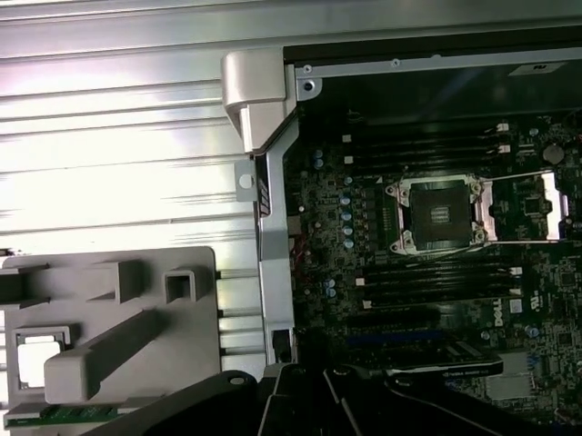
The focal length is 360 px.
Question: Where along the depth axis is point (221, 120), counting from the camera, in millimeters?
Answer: 370 mm from the camera.

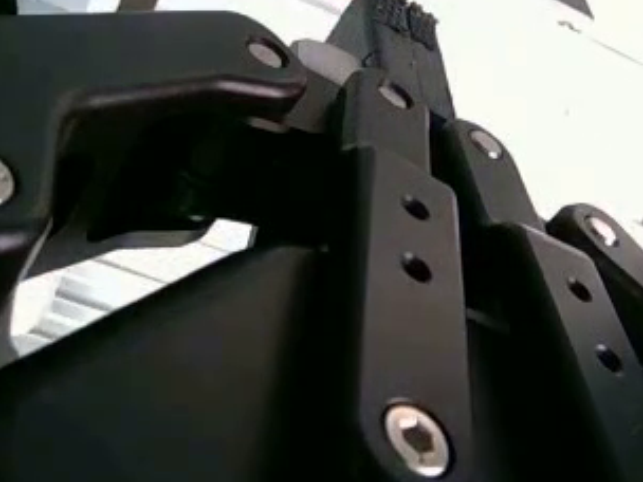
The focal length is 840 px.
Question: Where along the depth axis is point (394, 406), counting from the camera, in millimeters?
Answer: 74 mm from the camera.

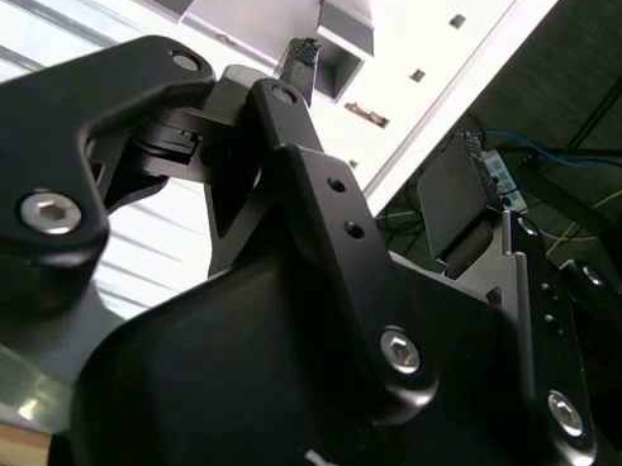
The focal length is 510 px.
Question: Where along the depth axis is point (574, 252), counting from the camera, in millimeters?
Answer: 1458 mm from the camera.

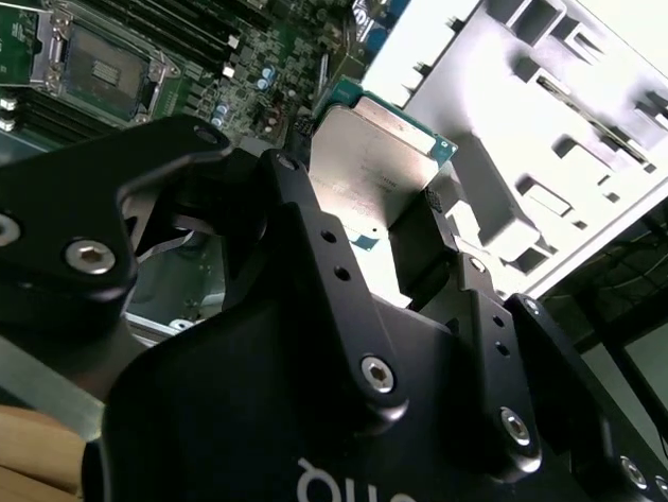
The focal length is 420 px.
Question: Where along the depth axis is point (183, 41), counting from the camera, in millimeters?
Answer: 315 mm from the camera.

